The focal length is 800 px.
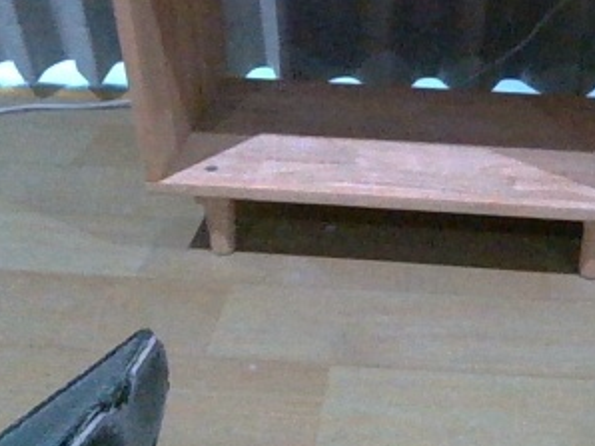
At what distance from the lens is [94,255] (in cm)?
101.0

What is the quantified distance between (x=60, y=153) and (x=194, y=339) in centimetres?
47.4

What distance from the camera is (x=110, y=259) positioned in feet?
3.30

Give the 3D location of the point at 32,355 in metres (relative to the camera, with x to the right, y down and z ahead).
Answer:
(-0.273, 0.137, 0.881)

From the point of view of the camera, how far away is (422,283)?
0.93 metres

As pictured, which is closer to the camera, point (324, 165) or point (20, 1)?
point (324, 165)

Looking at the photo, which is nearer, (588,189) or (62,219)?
(588,189)

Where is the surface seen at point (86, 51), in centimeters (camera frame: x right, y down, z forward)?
(-34.0, -28.2, 135.4)

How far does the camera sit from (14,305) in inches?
37.30

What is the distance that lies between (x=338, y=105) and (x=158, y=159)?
27.3 centimetres

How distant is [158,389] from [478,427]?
2.309ft

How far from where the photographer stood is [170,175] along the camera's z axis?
0.98 metres

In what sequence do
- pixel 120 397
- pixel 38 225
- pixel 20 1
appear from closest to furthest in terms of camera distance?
1. pixel 120 397
2. pixel 38 225
3. pixel 20 1

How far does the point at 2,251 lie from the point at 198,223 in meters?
0.23

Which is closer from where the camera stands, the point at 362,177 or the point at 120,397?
the point at 120,397

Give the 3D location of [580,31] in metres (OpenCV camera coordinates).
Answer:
(0.404, -0.275, 1.093)

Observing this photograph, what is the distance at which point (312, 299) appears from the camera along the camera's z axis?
3.032ft

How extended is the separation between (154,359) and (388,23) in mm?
1107

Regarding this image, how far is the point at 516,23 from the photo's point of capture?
113.9 cm

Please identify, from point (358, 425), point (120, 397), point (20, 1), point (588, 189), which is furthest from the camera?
point (20, 1)

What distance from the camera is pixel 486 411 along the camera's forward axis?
772mm

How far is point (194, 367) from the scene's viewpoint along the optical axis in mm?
849

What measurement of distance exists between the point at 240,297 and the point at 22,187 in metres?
0.40
